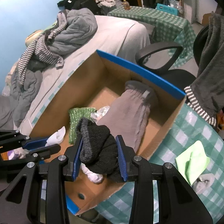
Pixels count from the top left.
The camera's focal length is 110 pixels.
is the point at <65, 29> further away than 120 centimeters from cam Nope.
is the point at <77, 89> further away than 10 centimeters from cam Yep.
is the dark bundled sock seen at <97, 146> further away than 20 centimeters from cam Nope.
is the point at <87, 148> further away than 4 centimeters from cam Yep.
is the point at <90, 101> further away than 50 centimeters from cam Nope.
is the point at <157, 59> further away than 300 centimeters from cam Nope.
